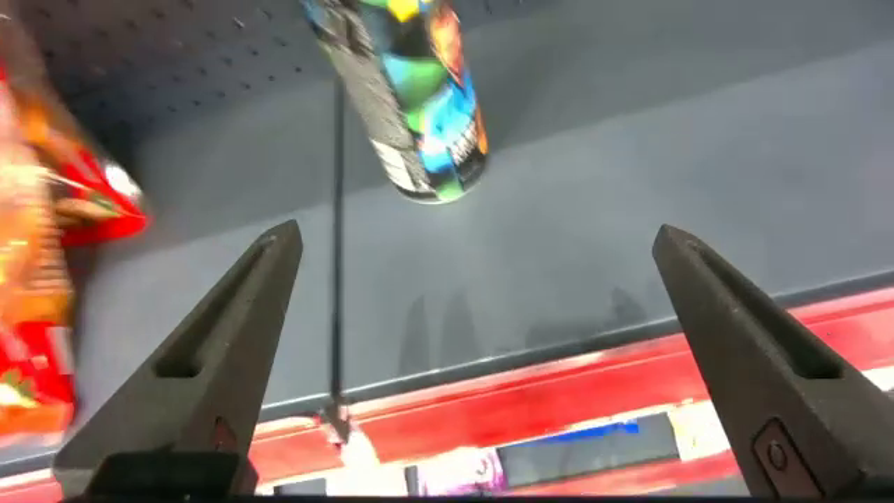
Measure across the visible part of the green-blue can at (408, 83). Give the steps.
True size ≈ 6.2 cm
Opposite edges: (356, 111), (464, 55)
Size in the image = √((464 - 356)² + (111 - 55)²) = 122 px
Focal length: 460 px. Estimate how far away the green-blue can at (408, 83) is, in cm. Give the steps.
Distance = focal length × true size / size in the image = 460 × 6.2 / 122 = 23.4 cm
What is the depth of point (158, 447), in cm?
6.3
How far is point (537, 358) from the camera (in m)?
0.211
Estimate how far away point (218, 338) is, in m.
0.083
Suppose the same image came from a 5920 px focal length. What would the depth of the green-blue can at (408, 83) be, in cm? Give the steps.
Distance = focal length × true size / size in the image = 5920 × 6.2 / 122 = 300.9 cm
